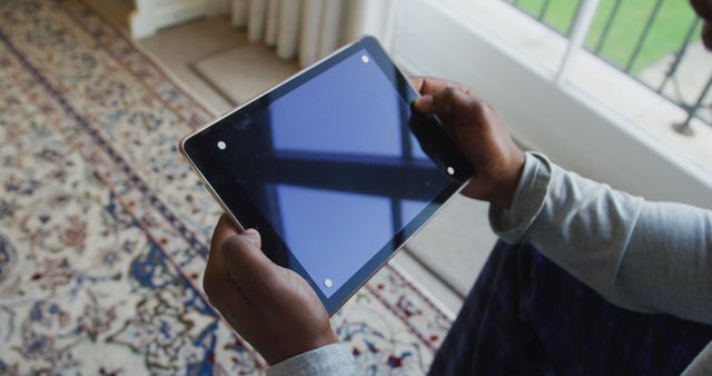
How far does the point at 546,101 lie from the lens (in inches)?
59.8

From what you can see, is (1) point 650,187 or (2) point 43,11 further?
(2) point 43,11

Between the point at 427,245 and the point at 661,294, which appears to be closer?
the point at 661,294

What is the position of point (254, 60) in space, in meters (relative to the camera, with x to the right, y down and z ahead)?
(-0.35, -0.43, 1.81)

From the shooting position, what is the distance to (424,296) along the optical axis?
1.20m

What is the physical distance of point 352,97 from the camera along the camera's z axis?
63 cm

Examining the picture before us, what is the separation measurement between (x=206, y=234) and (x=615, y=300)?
925 mm

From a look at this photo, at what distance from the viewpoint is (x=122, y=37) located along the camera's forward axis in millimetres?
1797

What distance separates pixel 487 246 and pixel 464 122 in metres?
0.75

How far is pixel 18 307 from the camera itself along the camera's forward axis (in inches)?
42.4

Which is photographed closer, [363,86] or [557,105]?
[363,86]

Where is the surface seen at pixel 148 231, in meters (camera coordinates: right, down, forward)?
(-0.49, 0.10, 1.25)

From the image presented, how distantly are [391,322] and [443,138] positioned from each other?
0.60m

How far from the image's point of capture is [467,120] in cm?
65

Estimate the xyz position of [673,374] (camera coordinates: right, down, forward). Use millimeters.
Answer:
(343, 201, 575)

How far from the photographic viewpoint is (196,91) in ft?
5.39

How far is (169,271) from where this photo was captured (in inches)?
46.3

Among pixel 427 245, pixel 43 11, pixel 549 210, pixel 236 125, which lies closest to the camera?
pixel 236 125

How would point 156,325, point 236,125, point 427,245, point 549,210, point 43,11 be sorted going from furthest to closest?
point 43,11 → point 427,245 → point 156,325 → point 549,210 → point 236,125

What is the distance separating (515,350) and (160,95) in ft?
4.34

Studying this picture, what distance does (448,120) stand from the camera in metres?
0.67

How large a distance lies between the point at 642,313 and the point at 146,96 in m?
1.44

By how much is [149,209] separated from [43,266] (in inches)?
10.0
